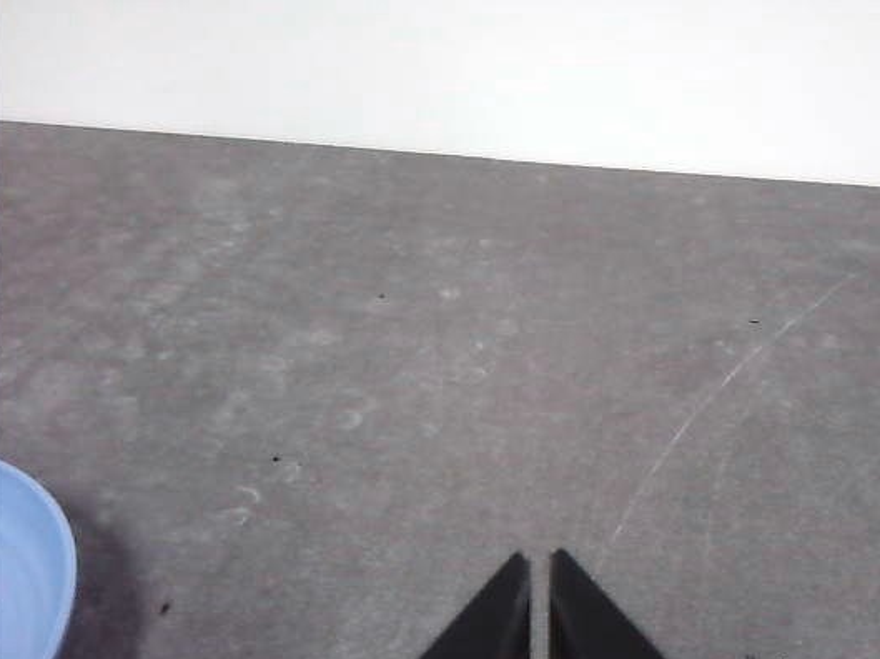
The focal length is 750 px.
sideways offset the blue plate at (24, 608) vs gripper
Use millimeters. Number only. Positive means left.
166

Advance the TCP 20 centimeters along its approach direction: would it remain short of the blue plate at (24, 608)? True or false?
false

